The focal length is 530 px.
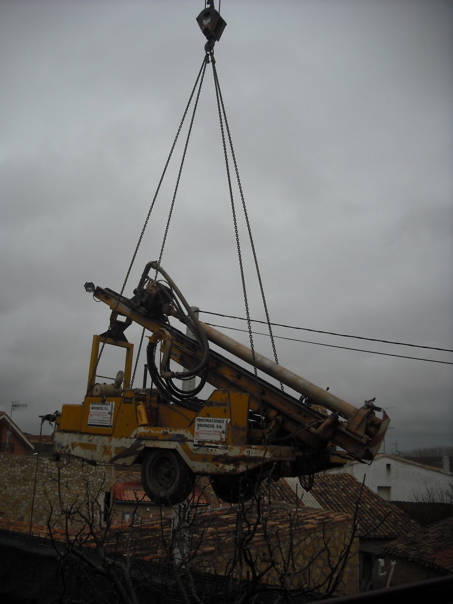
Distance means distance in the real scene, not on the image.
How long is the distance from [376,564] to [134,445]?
1990 cm

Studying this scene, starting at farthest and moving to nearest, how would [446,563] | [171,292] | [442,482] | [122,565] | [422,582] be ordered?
[442,482] > [446,563] > [171,292] > [122,565] > [422,582]

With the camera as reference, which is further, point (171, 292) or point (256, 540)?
point (256, 540)

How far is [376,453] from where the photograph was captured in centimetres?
730

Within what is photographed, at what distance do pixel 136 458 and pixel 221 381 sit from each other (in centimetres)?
177

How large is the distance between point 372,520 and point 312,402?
795 inches

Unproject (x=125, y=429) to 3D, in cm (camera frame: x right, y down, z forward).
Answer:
(-155, 196, 810)

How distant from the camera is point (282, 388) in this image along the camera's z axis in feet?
26.3

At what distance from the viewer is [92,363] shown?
29.9 feet

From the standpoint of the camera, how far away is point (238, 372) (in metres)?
8.36

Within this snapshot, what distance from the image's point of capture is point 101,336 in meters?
9.38

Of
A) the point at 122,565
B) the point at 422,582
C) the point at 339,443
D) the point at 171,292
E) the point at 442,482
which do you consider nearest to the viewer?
the point at 422,582

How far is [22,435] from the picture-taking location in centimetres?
3650

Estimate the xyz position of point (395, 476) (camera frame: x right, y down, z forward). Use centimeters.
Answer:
(1288, 1328, 4019)

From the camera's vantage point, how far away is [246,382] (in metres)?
8.32

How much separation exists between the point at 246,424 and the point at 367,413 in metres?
1.67

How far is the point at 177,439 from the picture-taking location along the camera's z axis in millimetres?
7551

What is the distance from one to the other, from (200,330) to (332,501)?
66.1 feet

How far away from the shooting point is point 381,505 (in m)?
26.8

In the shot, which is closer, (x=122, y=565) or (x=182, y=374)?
(x=122, y=565)

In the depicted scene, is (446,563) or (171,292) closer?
(171,292)

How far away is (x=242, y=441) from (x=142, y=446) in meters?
1.57

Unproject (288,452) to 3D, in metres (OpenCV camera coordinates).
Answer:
(0.86, 2.07, 7.27)
